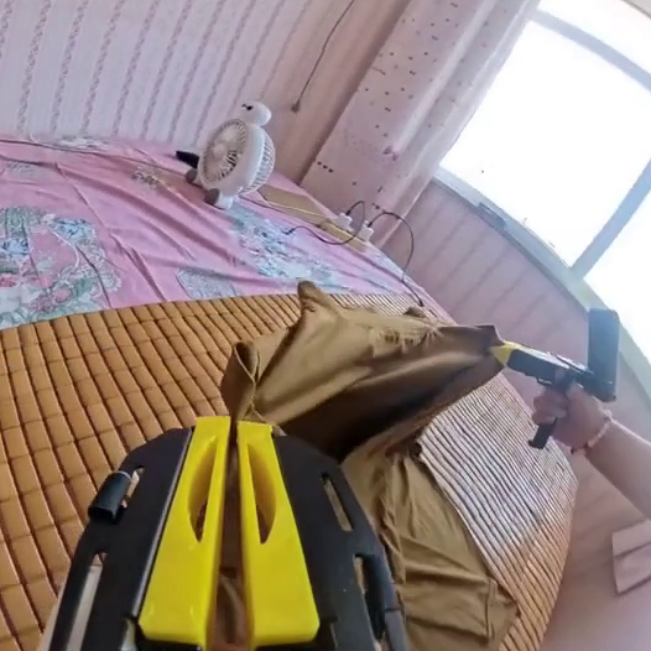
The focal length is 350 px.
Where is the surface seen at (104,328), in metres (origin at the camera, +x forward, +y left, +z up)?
(0.385, 0.275, 0.009)

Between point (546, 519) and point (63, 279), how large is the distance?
1.03m

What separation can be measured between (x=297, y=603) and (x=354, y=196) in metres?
1.85

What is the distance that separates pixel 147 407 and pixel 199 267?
1.113 ft

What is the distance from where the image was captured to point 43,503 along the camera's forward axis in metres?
0.20

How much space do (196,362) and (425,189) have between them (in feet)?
5.21

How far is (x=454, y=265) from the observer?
1638 millimetres

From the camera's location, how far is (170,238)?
2.111 ft

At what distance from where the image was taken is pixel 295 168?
183.1cm

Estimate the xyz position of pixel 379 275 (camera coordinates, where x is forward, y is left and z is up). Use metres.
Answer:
(1.101, -0.167, 0.157)

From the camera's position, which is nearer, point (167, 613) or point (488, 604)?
point (167, 613)

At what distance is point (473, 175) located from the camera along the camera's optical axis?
1.61 meters

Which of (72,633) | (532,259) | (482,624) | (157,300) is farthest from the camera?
(532,259)

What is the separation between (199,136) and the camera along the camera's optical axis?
53.38 inches

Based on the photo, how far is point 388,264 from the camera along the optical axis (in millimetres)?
1250

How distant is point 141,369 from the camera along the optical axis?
0.37 metres

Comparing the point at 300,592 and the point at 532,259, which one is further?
the point at 532,259

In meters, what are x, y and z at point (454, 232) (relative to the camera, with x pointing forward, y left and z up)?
(1.629, -0.612, 0.453)

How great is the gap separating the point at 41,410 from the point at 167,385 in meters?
0.15

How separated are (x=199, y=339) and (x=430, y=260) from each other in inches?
56.71

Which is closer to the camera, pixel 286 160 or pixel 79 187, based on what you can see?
pixel 79 187

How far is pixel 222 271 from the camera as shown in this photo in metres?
0.64

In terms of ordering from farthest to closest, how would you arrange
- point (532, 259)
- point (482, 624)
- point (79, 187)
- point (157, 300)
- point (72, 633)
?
point (532, 259) → point (79, 187) → point (157, 300) → point (482, 624) → point (72, 633)
